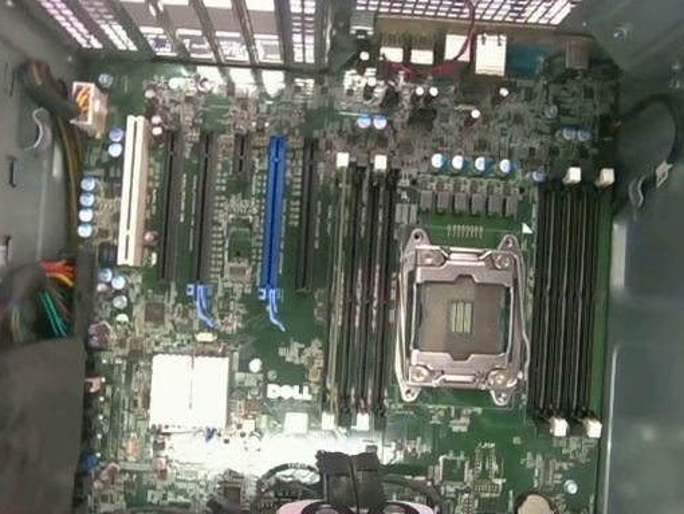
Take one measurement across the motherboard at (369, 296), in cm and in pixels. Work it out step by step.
Physical size ≈ 31.0 cm
Edge pixels: (87, 295), (605, 298)
Apparent size = √((605 − 87)² + (298 − 295)²) = 518 px
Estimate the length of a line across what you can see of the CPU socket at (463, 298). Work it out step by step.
Physical size ≈ 8.3 cm
Edge pixels: (460, 388), (466, 248)
Apparent size = √((466 − 460)² + (388 − 248)²) = 140 px
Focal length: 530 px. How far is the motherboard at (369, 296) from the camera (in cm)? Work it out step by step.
Distance = focal length × physical size ÷ apparent size = 530 × 31.0 ÷ 518 = 31.7 cm
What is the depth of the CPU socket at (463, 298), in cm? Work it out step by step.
Distance = focal length × physical size ÷ apparent size = 530 × 8.3 ÷ 140 = 31.4 cm
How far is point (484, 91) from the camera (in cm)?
32.1
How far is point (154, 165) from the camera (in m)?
0.315
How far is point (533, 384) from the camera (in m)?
0.316
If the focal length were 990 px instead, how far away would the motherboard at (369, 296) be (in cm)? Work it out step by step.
Distance = focal length × physical size ÷ apparent size = 990 × 31.0 ÷ 518 = 59.2 cm
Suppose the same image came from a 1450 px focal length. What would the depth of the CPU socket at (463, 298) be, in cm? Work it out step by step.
Distance = focal length × physical size ÷ apparent size = 1450 × 8.3 ÷ 140 = 86.0 cm
